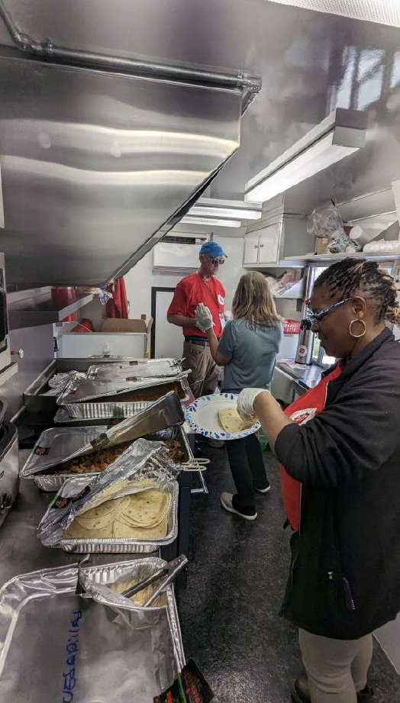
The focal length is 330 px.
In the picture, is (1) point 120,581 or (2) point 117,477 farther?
(2) point 117,477

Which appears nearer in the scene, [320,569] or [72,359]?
[320,569]

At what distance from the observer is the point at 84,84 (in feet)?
2.67

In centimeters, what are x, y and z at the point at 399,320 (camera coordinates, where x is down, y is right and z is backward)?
(-9, 62, -101)

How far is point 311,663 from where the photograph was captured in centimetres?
111

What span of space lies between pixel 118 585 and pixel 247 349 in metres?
1.65

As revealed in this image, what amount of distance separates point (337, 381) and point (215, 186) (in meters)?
2.24

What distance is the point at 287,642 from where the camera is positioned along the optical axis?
1.61m

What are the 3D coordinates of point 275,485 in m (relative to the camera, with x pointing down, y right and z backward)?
(1.17, 0.66, -2.85)

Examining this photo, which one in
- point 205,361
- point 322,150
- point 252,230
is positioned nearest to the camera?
point 322,150

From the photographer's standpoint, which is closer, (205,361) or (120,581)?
(120,581)

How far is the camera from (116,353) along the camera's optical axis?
318 cm

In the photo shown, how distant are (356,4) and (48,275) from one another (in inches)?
43.3

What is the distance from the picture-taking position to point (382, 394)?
2.75ft

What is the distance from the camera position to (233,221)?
3.56 m

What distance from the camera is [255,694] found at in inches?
54.9

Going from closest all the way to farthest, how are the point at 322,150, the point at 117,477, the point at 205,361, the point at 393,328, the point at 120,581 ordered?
the point at 120,581
the point at 117,477
the point at 322,150
the point at 393,328
the point at 205,361

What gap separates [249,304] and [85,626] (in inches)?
74.6

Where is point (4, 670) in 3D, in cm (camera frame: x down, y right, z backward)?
(68, -41, -69)

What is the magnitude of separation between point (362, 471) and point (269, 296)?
160 cm

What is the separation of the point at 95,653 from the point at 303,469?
0.65m

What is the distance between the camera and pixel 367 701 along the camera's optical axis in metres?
1.35

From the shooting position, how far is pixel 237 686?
1.42 m
